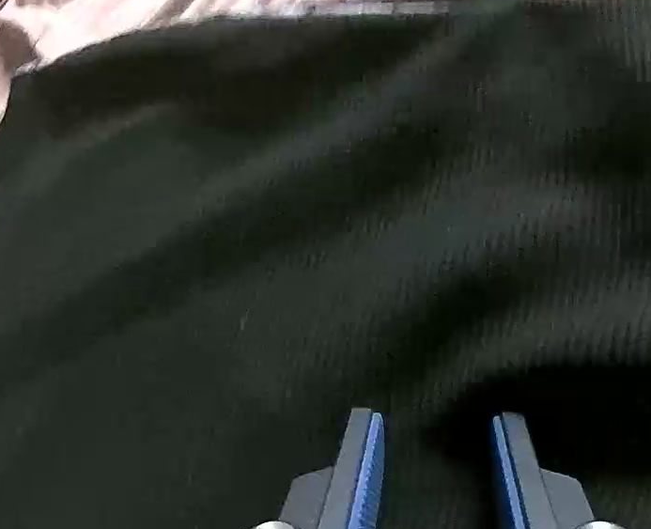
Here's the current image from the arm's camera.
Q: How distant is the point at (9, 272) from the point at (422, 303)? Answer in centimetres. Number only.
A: 16.5
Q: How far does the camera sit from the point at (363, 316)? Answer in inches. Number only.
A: 5.7
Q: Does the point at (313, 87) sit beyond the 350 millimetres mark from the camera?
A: no
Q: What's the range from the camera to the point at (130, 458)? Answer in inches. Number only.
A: 6.3
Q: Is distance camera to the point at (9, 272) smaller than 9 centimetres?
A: no
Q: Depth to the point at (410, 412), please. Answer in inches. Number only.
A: 5.2
